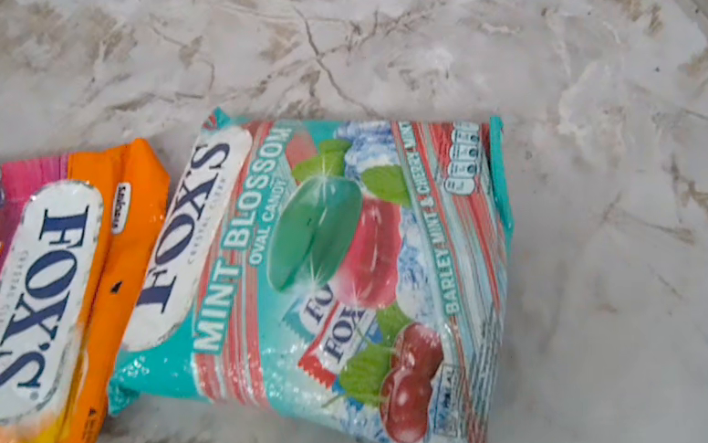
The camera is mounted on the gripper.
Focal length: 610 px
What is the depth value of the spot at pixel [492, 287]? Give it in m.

0.222 m.

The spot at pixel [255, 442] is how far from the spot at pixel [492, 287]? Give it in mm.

105 mm.

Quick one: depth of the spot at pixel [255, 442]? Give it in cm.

24.7 cm.

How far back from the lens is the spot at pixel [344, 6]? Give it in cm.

35.4 cm.

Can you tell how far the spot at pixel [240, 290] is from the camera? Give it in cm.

23.4 cm.

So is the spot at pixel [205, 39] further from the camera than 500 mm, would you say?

No.

